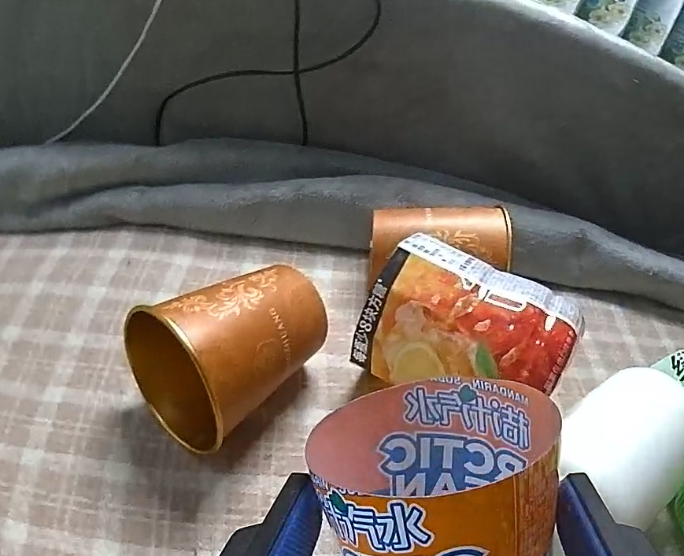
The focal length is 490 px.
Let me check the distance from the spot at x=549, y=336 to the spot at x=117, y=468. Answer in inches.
Approximately 8.2in

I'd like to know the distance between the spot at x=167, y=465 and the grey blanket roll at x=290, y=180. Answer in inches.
Approximately 8.0in

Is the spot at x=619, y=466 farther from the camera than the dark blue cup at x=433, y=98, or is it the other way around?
I can't spot any dark blue cup.

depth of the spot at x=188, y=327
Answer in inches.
Approximately 7.3in

